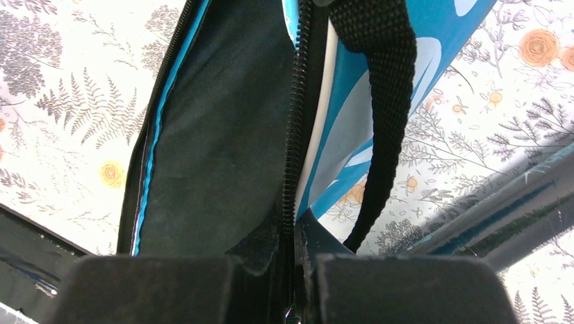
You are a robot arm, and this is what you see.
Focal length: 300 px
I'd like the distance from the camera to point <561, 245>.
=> Approximately 0.332 m
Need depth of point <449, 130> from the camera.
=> Approximately 0.336 m
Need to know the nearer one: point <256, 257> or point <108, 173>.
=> Point <256, 257>
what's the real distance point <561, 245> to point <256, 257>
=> Approximately 0.417 m
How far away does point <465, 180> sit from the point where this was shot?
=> Approximately 0.339 m
